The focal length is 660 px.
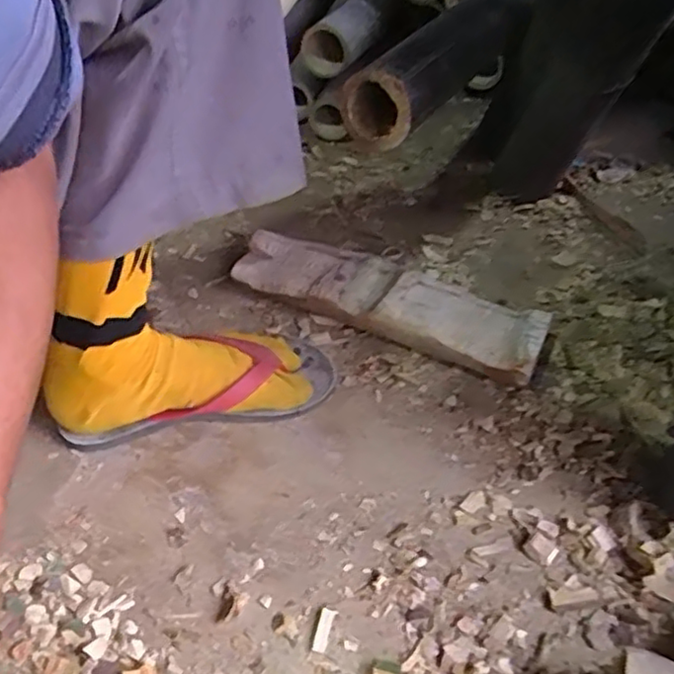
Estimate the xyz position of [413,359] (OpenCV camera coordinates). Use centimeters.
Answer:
(7.0, 2.1, 60.7)

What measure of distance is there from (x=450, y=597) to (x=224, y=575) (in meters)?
0.161

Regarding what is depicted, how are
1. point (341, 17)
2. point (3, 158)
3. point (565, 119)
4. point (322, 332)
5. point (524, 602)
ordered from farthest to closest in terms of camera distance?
1. point (341, 17)
2. point (565, 119)
3. point (322, 332)
4. point (524, 602)
5. point (3, 158)

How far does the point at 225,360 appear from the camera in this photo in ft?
1.823

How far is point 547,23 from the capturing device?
78.1 cm

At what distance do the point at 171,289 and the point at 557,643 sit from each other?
489 millimetres

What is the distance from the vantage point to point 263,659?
0.435m

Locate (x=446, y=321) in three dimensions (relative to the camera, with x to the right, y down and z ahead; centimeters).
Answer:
(9.4, -1.3, 57.4)

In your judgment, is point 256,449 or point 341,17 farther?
point 341,17

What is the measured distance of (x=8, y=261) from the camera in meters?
0.285

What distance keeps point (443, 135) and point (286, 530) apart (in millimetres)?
597

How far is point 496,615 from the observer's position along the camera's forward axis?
44.4 centimetres

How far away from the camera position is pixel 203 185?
45.6cm

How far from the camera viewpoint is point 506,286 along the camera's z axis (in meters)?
0.676

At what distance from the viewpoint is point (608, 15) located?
61.9cm

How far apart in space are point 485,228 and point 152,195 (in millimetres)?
410

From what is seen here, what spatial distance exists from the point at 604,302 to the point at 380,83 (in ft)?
0.929

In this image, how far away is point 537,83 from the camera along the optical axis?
2.723ft

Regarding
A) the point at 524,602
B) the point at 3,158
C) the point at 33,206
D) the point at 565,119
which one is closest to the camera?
the point at 3,158

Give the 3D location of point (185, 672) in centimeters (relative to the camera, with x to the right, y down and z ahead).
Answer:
(-10.0, 22.0, 43.0)

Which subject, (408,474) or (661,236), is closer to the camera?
(408,474)

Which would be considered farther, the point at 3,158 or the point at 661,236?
the point at 661,236

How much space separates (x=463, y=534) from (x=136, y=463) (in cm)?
26.9
